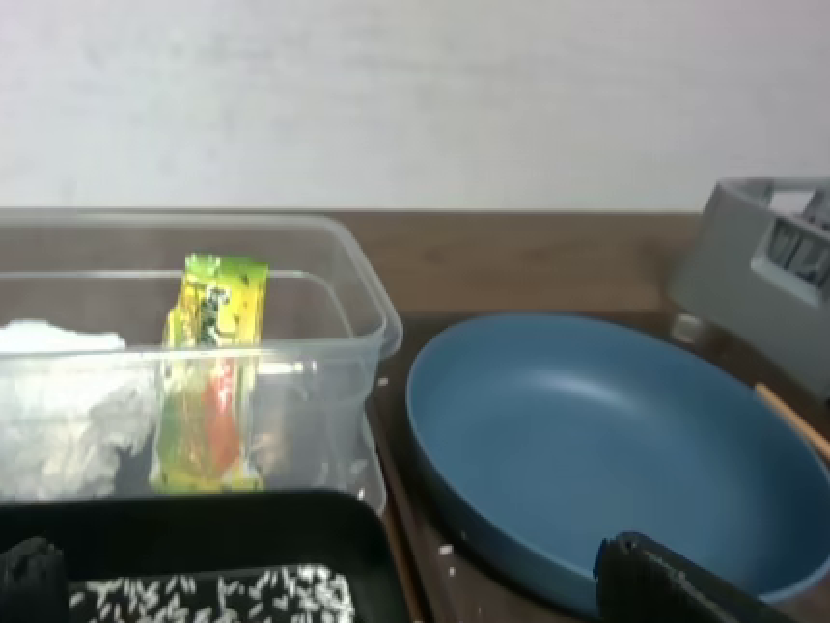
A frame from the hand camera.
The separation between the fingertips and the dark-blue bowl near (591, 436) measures 308 millimeters.
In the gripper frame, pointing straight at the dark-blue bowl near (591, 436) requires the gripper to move down.
